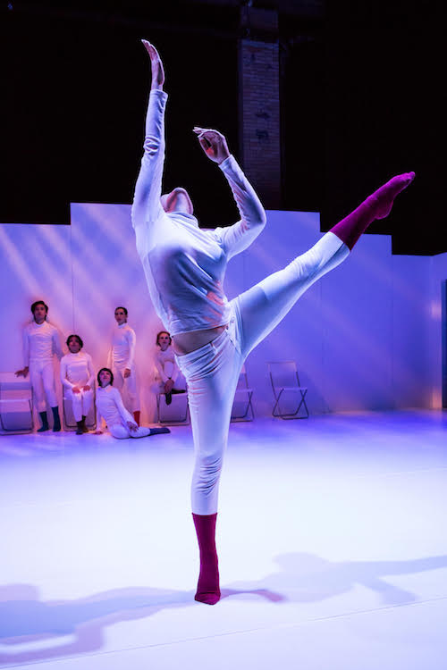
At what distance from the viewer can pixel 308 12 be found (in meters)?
9.06

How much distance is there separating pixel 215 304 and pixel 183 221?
0.36m

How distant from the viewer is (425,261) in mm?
8539

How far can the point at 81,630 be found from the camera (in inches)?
73.9

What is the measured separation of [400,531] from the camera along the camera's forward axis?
282 cm

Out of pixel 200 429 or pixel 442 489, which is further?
pixel 442 489

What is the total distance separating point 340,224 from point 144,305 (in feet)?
17.4

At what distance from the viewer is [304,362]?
784 centimetres

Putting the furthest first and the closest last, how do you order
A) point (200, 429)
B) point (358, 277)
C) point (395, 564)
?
1. point (358, 277)
2. point (395, 564)
3. point (200, 429)

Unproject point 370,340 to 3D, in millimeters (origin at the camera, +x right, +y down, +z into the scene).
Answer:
(2182, 86, 8148)

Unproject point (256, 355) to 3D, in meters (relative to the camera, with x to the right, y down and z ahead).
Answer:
(0.45, 0.29, 7.64)

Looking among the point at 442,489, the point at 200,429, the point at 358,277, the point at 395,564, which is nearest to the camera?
the point at 200,429

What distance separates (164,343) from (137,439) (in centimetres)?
138

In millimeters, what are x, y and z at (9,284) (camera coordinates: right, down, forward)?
(-2694, -635, 6910)

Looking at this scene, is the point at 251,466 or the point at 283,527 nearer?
the point at 283,527

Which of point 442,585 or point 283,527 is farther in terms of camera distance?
point 283,527

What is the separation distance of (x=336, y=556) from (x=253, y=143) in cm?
768

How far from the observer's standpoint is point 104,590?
7.25ft

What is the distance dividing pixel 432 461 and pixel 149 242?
3.48m

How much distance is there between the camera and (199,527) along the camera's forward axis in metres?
2.08

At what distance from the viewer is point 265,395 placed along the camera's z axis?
767 centimetres

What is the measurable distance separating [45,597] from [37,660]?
49 centimetres

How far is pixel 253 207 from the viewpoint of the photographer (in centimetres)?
199
